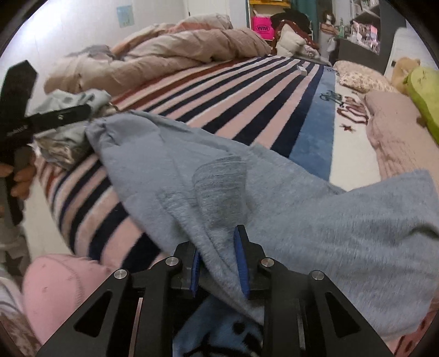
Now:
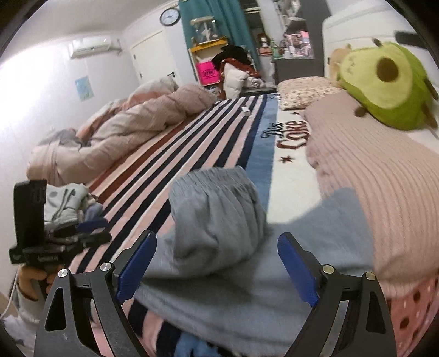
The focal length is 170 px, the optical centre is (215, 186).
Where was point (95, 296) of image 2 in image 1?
on the gripper
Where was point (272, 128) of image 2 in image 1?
[331, 95]
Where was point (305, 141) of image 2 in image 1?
[365, 120]
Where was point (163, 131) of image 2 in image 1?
[207, 63]
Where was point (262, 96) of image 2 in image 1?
[318, 65]
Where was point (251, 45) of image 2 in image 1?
[314, 18]
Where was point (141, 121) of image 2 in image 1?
[186, 47]
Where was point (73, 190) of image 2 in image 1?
[92, 95]
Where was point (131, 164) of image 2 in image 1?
[166, 85]
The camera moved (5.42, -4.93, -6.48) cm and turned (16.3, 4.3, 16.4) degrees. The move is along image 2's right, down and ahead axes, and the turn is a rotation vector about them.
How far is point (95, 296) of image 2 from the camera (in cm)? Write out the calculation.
Match in image 1: it moves with the camera, so can't triangulate
Estimated depth ≈ 4.6 cm
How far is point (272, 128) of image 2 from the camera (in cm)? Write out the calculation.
Match in image 1: (331, 95)
Lens distortion: too large to triangulate
Estimated depth ≈ 55.6 cm
